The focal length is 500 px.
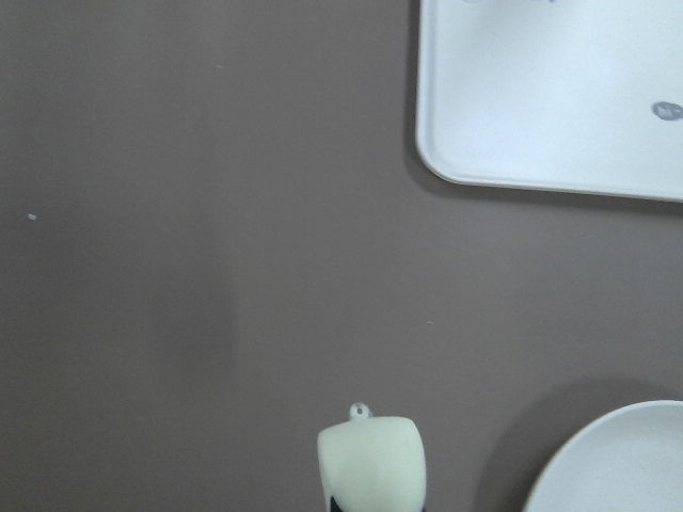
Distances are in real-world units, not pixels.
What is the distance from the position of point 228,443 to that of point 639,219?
325 mm

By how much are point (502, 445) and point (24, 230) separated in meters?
0.333

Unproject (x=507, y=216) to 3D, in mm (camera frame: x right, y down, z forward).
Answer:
(117, -31, 353)

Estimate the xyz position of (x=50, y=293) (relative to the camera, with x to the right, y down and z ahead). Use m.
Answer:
(-0.182, 0.022, 0.309)

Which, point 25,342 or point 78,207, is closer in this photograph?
point 25,342

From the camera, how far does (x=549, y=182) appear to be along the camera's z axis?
360 millimetres

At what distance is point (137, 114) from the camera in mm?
342

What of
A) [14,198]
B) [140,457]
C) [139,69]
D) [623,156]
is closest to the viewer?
[140,457]

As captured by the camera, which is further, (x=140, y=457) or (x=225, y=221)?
(x=225, y=221)

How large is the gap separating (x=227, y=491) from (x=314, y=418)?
0.212ft

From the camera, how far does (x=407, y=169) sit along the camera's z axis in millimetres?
353

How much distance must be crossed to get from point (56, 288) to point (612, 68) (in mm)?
435

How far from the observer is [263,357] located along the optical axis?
1.026 ft

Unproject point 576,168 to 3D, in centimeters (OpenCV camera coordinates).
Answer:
(17.3, -6.7, 36.6)

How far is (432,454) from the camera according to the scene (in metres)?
0.309

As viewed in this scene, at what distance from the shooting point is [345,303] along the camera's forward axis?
0.326 m

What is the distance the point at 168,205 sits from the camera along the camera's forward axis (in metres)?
0.330

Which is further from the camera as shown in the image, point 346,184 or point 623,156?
point 623,156

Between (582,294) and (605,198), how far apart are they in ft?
0.252

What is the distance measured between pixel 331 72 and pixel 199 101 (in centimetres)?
9.8

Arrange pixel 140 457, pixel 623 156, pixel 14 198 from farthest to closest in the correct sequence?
pixel 623 156, pixel 14 198, pixel 140 457

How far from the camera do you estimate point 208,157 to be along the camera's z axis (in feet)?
1.117

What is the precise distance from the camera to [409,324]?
0.327m
